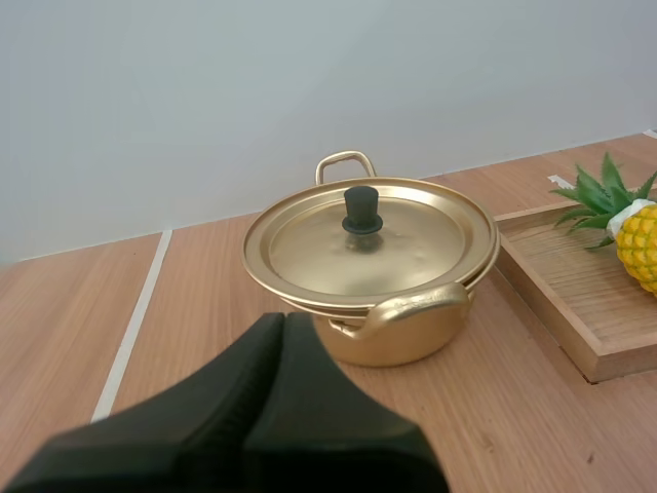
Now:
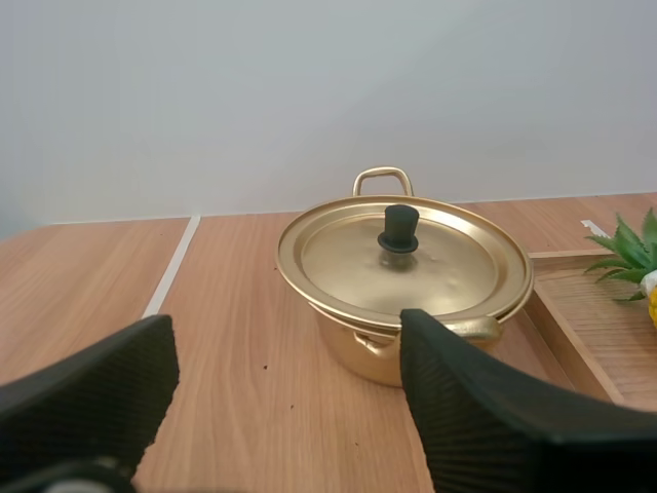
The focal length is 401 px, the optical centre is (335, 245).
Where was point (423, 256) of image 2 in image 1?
[389, 233]
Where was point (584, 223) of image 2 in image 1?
[551, 178]
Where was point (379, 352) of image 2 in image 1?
[354, 335]
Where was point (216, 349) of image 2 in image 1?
[200, 359]
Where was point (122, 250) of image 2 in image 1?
[96, 275]
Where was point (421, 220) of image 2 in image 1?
[382, 198]
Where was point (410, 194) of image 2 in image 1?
[372, 175]
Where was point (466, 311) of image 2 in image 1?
[435, 280]
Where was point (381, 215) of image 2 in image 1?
[343, 200]
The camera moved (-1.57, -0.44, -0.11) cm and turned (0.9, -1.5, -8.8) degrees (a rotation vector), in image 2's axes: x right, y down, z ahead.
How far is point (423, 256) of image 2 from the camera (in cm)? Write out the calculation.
In image 1: (389, 233)
Lens distortion: small
Without the rotation = (389, 233) rotated by (-0.9, 1.5, 8.8) degrees = (400, 248)
Disparity in x = 400 - 423 = -23 px
Pixels from centre = 400 - 335 = 65 px
Depth = (focal length · move right - pixels from centre · move ahead) / disparity = (401 · (-1.57) - 65 · (-0.11)) / (-23) = (-629.57 - (-7.15)) / (-23) = -622.42 / (-23) = 27.1 cm
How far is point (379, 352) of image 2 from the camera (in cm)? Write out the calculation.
In image 1: (354, 335)
Lens distortion: small
Without the rotation = (354, 335) rotated by (-0.9, 1.5, 8.8) degrees = (350, 344)
Disparity in x = 350 - 379 = -29 px
Pixels from centre = 350 - 335 = 15 px
Depth = (focal length · move right - pixels from centre · move ahead) / disparity = (401 · (-1.57) - 15 · (-0.11)) / (-29) = (-629.57 - (-1.65)) / (-29) = -627.92 / (-29) = 21.7 cm
